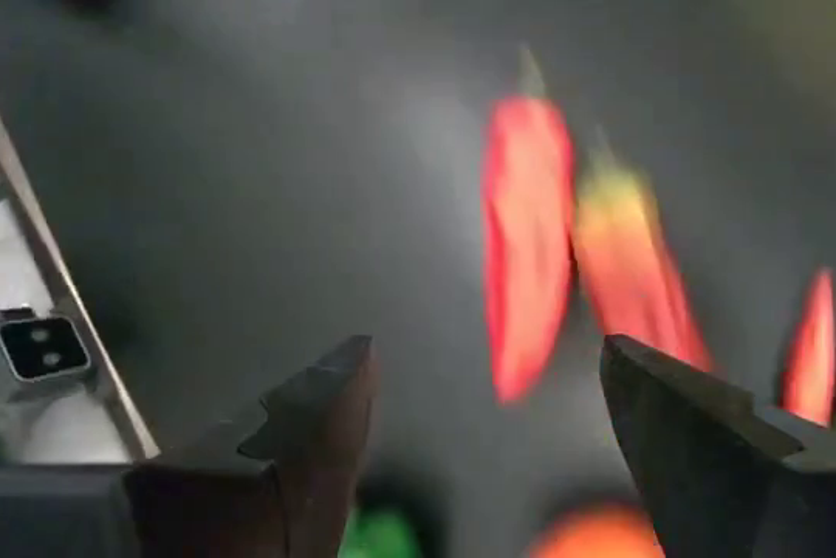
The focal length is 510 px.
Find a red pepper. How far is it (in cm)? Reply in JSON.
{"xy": [528, 149], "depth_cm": 21.1}
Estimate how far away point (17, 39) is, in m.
0.368
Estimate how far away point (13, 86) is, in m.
0.373
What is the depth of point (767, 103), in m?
0.208
